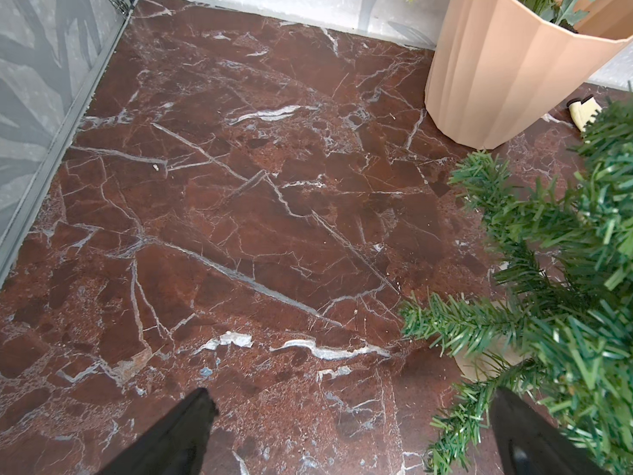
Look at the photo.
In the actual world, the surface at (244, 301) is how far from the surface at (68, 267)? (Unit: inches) about 6.9 inches
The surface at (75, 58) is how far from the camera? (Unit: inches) about 17.7 inches
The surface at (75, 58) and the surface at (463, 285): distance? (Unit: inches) about 23.7 inches
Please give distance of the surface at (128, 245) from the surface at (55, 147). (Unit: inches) about 7.2 inches
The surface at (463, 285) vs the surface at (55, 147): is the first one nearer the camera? yes
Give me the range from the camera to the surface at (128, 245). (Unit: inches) about 13.1 inches
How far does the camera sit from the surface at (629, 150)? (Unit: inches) about 3.9 inches
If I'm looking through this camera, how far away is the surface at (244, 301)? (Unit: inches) about 12.5 inches
